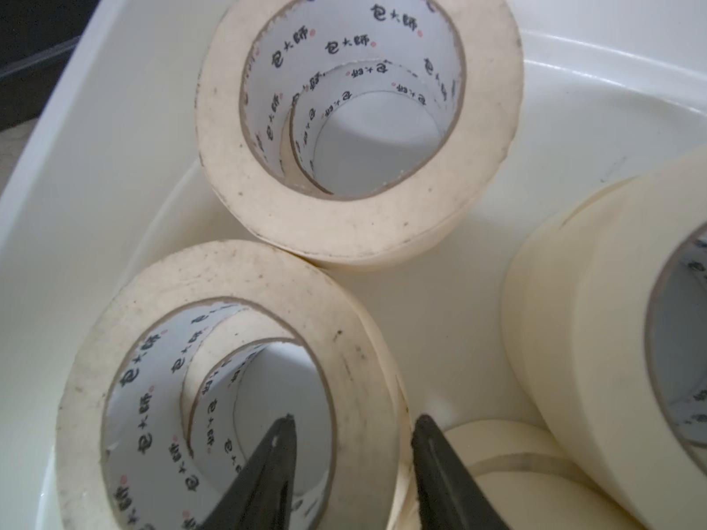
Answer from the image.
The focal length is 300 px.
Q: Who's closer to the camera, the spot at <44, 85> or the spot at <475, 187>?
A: The spot at <475, 187> sits closer.
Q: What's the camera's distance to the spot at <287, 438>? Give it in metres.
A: About 0.09 m.
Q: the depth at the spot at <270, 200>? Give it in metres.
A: Depth: 0.10 m.
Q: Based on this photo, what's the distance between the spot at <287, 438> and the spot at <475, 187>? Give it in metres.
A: They're about 0.09 m apart.
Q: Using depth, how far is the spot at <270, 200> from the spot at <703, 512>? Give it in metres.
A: That's roughly 0.14 m.
